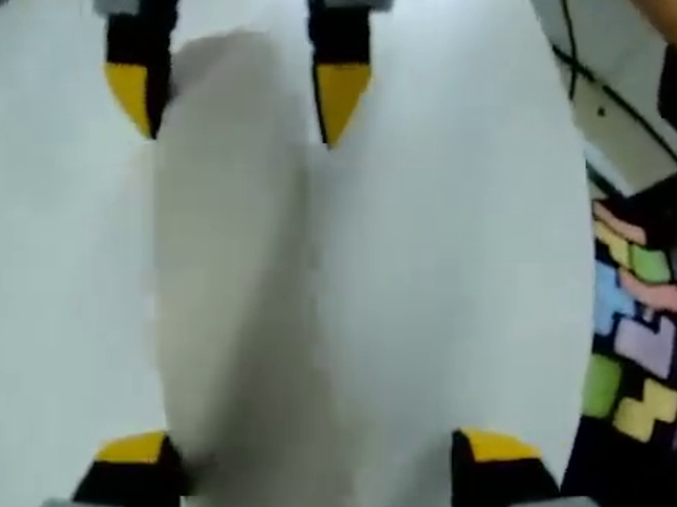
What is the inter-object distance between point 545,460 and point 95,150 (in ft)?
0.980

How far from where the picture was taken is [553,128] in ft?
0.618

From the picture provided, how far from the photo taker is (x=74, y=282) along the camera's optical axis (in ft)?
0.401

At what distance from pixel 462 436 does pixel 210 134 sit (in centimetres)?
17.8

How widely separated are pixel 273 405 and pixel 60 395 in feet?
0.355

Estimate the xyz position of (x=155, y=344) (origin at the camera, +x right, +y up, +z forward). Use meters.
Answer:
(-0.077, -0.036, 0.119)

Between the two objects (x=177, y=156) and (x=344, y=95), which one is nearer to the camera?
(x=344, y=95)

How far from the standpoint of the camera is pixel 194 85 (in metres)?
0.164

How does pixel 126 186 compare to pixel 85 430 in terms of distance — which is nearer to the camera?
pixel 85 430

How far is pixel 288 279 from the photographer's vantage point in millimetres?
133

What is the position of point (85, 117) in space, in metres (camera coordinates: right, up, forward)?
(-0.161, 0.095, 0.154)

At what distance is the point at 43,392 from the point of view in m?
0.102

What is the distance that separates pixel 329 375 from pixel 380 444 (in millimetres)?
36

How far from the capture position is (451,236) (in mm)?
148

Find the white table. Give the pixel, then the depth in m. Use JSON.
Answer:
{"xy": [466, 263], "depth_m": 0.144}

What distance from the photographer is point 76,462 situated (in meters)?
0.094

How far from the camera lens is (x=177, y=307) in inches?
4.87
